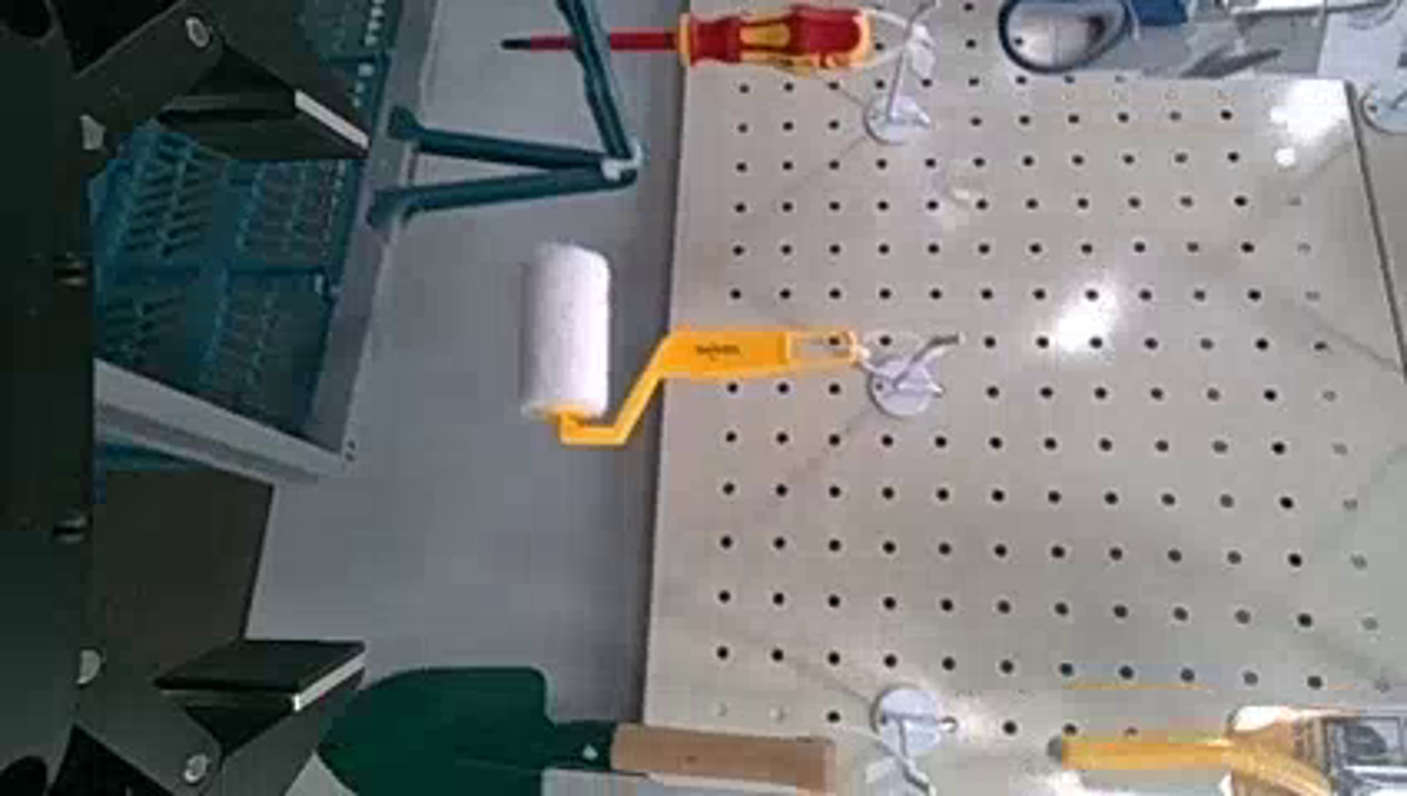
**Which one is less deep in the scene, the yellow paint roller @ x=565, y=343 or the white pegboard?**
The yellow paint roller

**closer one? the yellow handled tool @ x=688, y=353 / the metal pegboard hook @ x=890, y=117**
The yellow handled tool

